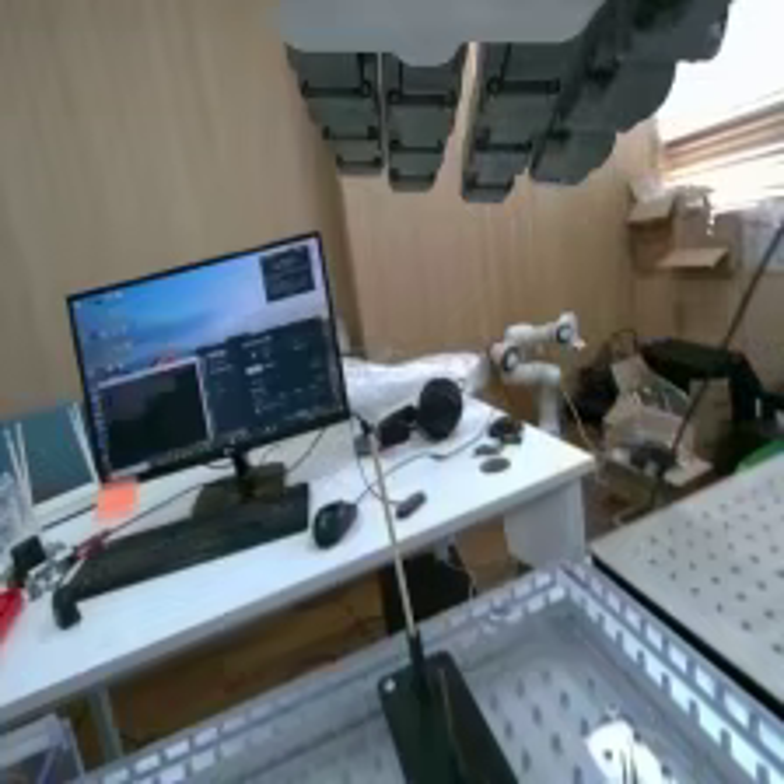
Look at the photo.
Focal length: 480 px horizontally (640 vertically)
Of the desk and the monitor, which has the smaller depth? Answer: the desk
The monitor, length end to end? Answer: 0.520 m
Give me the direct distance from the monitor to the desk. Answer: 0.448 m
